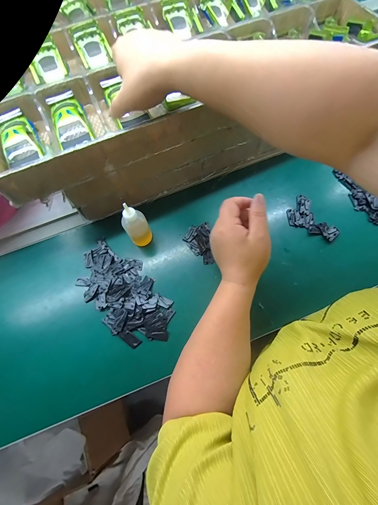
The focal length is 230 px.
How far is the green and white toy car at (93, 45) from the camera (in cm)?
42.1
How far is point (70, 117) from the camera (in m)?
0.344
